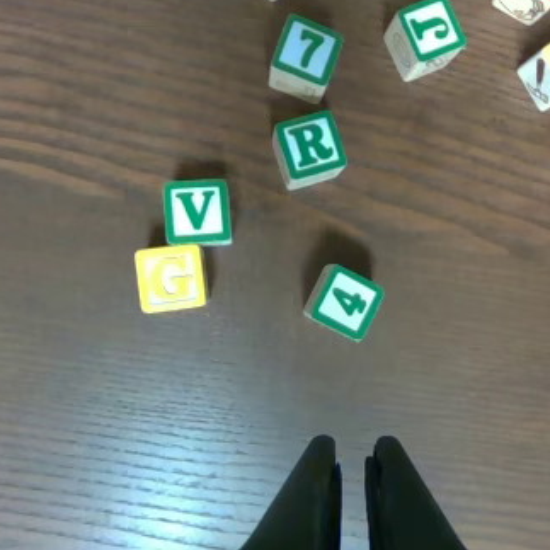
(1) What's the grasp width for the plain yellow block at (x=169, y=264), in inches?
Solution: 1.2 inches
